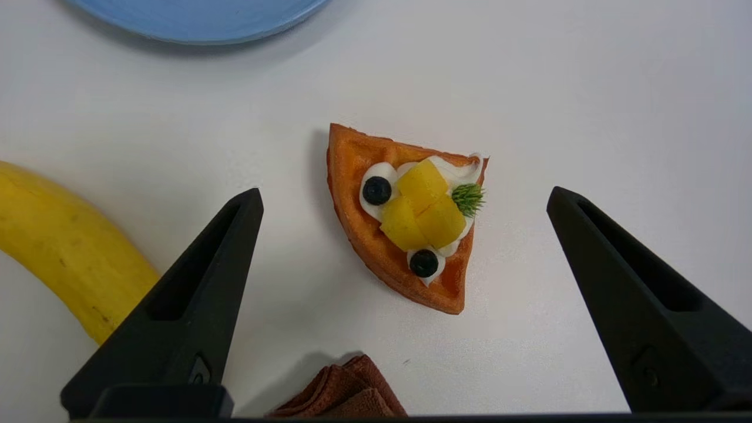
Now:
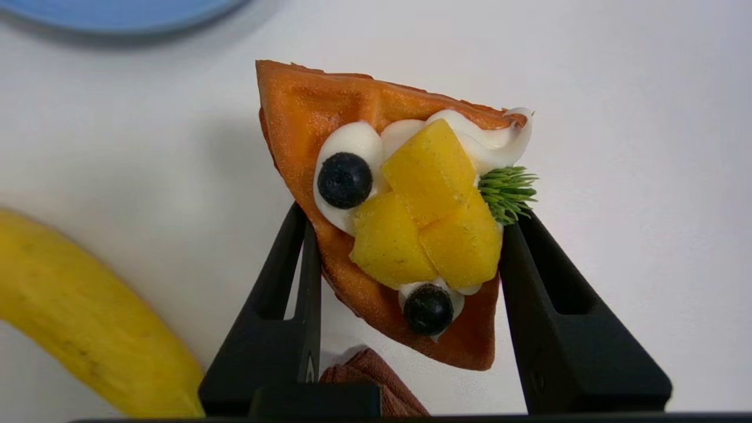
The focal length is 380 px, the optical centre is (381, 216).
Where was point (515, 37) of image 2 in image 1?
[532, 83]
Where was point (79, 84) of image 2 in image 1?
[137, 82]
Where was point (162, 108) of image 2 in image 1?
[205, 111]
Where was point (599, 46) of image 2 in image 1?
[609, 99]
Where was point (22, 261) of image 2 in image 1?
[67, 229]
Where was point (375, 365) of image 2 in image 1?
[368, 370]
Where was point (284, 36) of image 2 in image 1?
[323, 59]
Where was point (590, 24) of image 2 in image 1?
[602, 79]
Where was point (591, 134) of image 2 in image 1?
[595, 179]
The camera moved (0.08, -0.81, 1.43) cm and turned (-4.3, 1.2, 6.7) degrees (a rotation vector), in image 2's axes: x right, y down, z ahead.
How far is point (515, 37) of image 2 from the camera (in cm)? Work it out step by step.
In image 1: (532, 83)
Lens distortion: small
Without the rotation = (532, 83) rotated by (4.3, -1.2, -6.7) degrees = (509, 34)
Disparity in x = 509 − 515 = -6 px, too small to triangulate
Depth by eye ≈ 21.4 cm
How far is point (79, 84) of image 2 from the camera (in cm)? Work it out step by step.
In image 1: (137, 82)
Lens distortion: small
Without the rotation = (137, 82) rotated by (4.3, -1.2, -6.7) degrees = (102, 78)
Disparity in x = 102 − 79 = 23 px
Pixels from centre = 102 − 381 = -279 px
Depth = (focal length × move right − pixels from centre × move ahead) ÷ disparity = (380 × 0.08 − (-279) × 1.43) ÷ 23 = (30.4 − (-398.97)) ÷ 23 = 429.37 ÷ 23 = 18.7 cm
